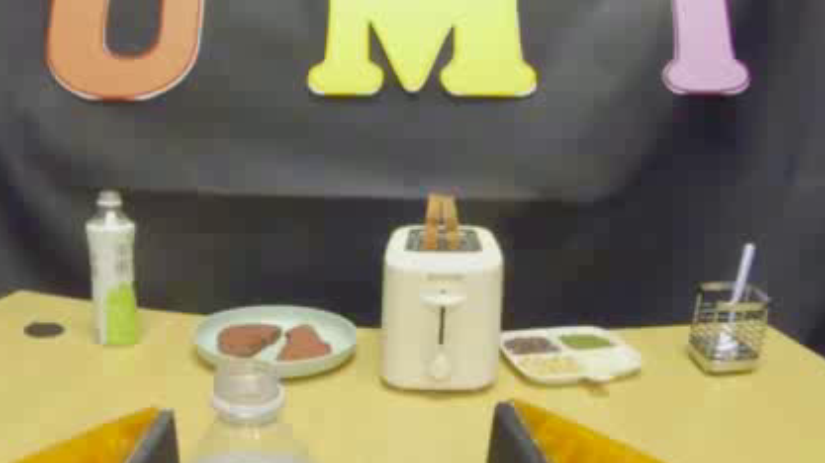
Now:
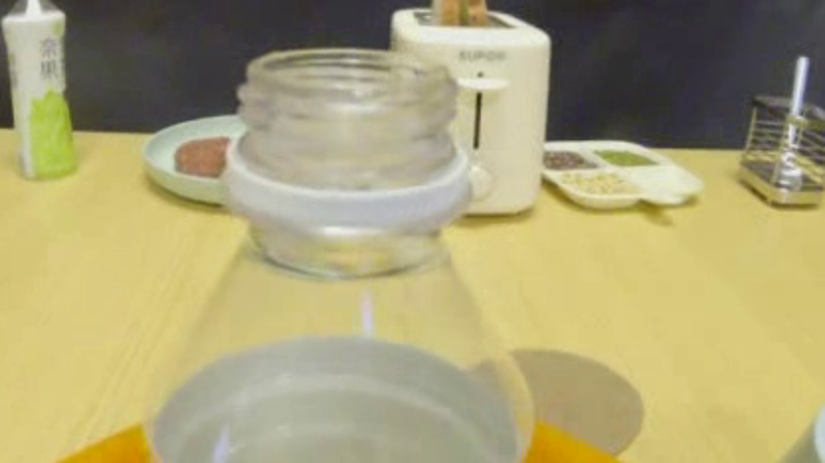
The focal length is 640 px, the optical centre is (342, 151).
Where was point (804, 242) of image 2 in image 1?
[726, 404]
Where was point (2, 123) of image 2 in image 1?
[83, 298]
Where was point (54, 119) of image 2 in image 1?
[124, 304]
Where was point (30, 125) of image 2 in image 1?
[106, 308]
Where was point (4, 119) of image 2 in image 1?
[85, 297]
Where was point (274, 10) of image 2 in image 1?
[306, 217]
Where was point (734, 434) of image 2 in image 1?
out of view
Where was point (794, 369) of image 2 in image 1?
out of view
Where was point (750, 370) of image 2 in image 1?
out of view
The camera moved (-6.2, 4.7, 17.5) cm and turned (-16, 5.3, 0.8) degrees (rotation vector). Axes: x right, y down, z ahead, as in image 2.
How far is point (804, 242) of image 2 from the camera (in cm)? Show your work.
In image 1: (726, 404)
Lens distortion: too large to triangulate
Estimated depth ≈ 45.6 cm
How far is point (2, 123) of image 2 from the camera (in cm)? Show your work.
In image 1: (83, 298)
Lens distortion: too large to triangulate
Estimated depth ≈ 79.7 cm
